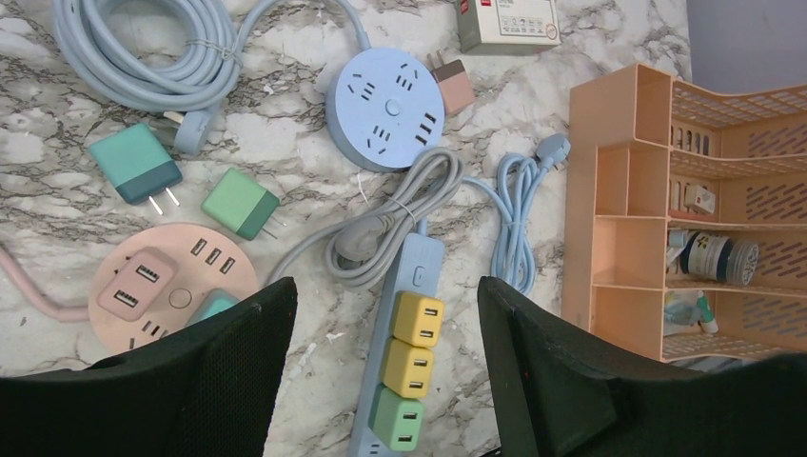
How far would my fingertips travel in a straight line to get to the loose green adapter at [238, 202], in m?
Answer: 0.209 metres.
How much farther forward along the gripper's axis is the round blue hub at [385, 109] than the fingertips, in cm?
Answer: 23.9 centimetres.
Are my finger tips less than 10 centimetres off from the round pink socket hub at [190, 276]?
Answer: No.
